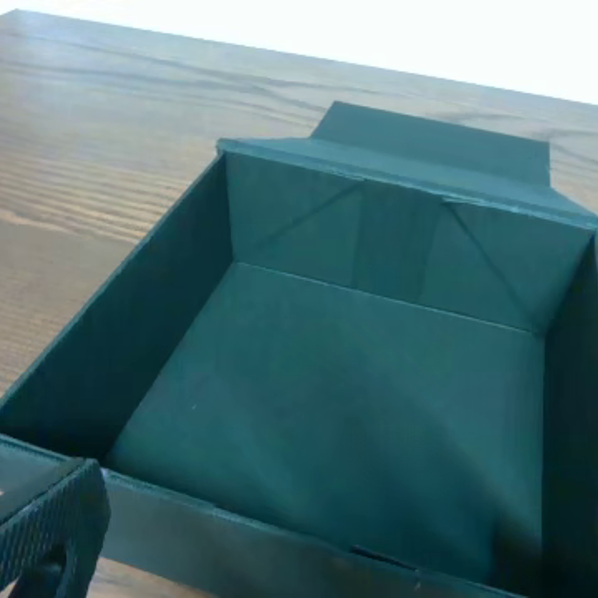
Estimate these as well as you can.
Measured along the approach axis, the fingertips are short of the box at column 324, row 376 by 16.4 cm.
Relative to my fingers, the box at column 324, row 376 is on my left.
